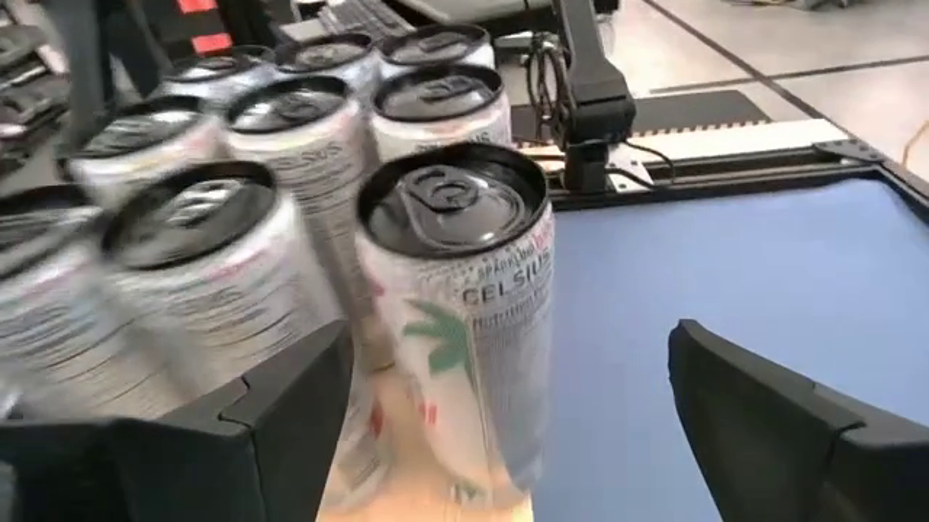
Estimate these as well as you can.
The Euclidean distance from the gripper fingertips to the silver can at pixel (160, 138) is 6.5 in.
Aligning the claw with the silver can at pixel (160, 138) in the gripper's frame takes 5.2 in to the left and 1.5 in up.
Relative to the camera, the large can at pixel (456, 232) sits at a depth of 5.3 in.
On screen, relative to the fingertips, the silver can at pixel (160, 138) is higher.
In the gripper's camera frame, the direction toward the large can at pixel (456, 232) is up.
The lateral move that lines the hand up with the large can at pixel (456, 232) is 0.6 in to the left.
